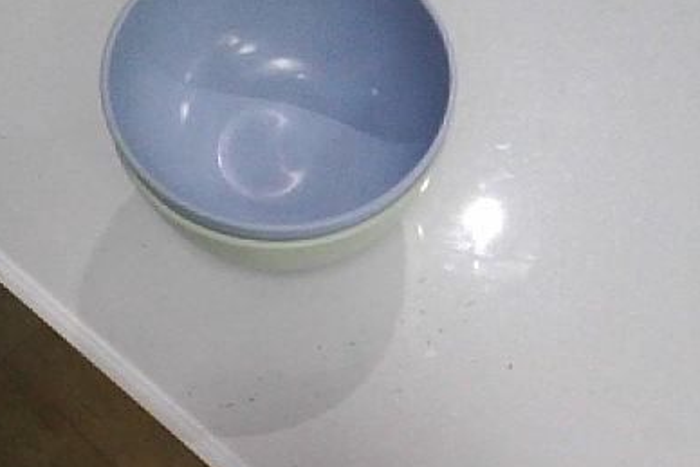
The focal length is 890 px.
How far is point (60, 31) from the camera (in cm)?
44.5
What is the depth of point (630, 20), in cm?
43.9
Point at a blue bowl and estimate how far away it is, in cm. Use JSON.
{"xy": [280, 76], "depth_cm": 39.9}
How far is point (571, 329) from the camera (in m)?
0.372
